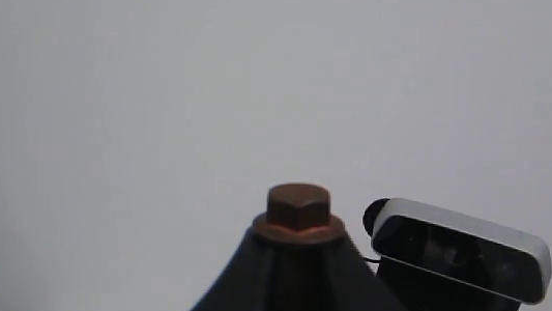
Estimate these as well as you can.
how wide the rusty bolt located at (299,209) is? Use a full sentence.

From the image, the width of the rusty bolt located at (299,209) is estimated at 1.4 centimeters.

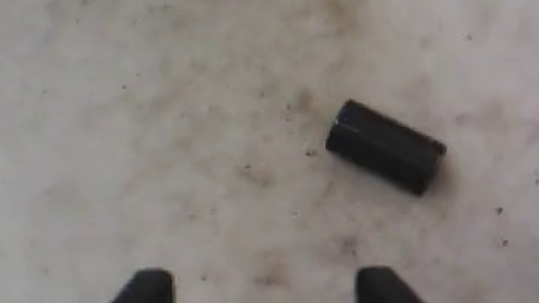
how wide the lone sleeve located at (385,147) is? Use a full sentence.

From the image, the width of the lone sleeve located at (385,147) is estimated at 1.7 centimeters.

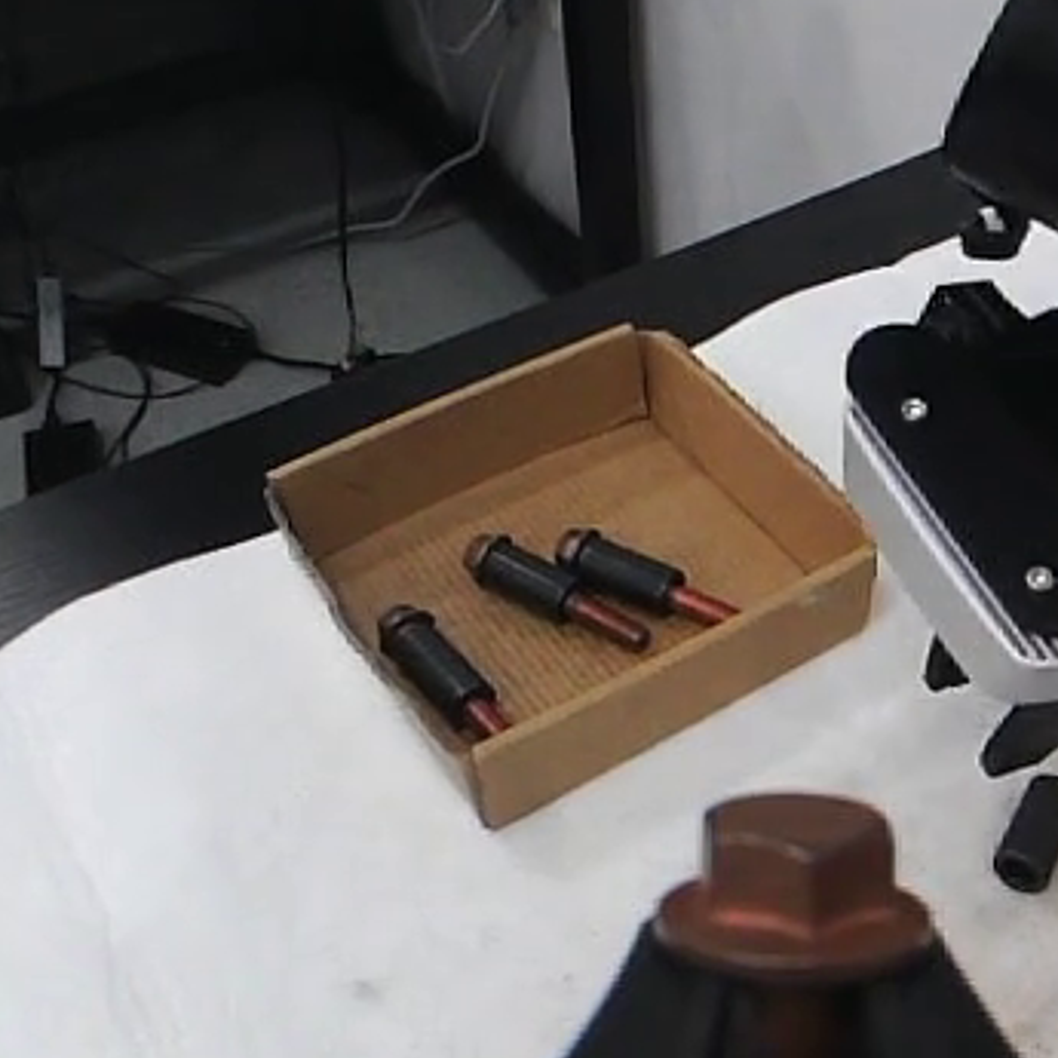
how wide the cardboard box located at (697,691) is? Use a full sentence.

From the image, the width of the cardboard box located at (697,691) is estimated at 16.3 centimeters.

